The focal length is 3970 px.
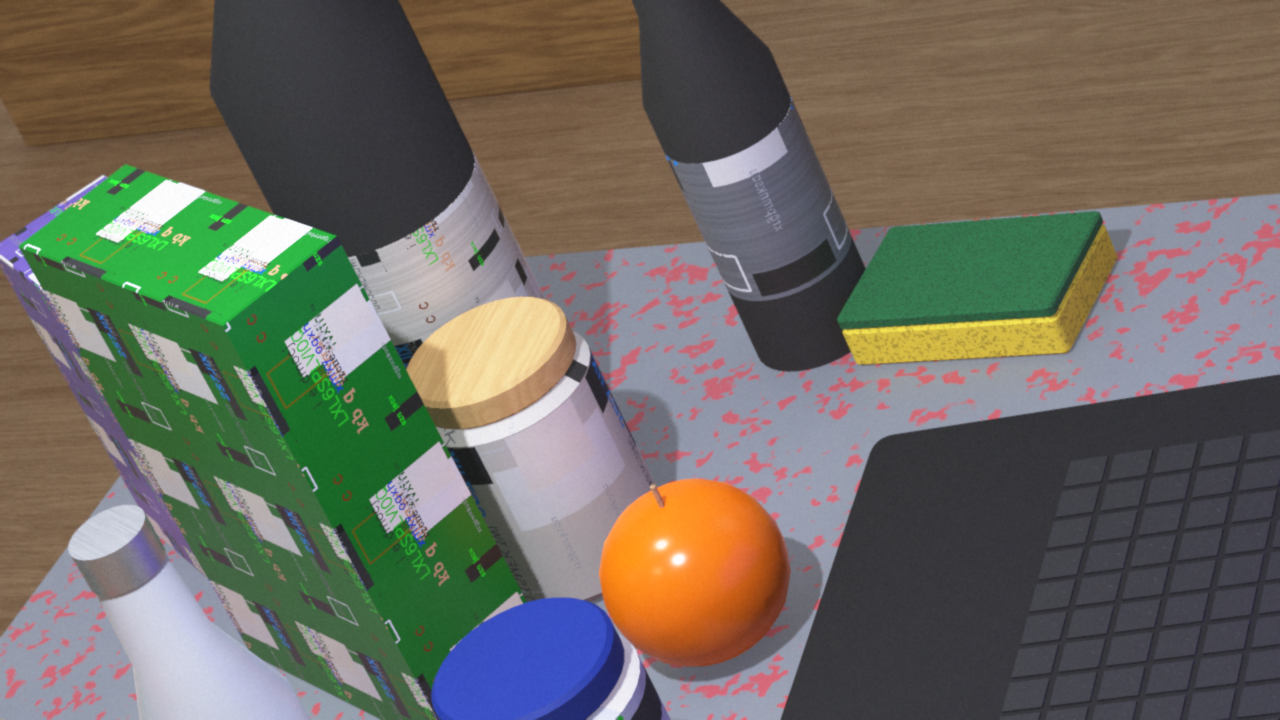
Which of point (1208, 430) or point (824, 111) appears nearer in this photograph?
point (1208, 430)

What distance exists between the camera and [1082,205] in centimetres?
314.7

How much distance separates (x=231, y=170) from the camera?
3780mm

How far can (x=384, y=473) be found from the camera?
1567mm

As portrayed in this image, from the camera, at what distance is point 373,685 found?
164.3cm

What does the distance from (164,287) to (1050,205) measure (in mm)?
1699

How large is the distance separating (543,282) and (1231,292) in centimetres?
37.6

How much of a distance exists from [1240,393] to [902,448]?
147 millimetres

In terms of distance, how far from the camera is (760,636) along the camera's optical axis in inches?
62.51

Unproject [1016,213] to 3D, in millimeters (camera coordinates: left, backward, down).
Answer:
(-301, -3175, -117)

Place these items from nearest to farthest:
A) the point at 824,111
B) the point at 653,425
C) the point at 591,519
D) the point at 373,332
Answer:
the point at 373,332, the point at 591,519, the point at 653,425, the point at 824,111

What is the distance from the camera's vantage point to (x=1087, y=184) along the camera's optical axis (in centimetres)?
316.9

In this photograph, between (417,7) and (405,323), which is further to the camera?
(417,7)

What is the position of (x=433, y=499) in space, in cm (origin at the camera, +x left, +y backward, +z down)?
(8.2, -158.5, 5.6)

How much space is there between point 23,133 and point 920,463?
2468mm

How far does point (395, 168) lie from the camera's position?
1.649 meters

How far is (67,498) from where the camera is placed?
3396 mm
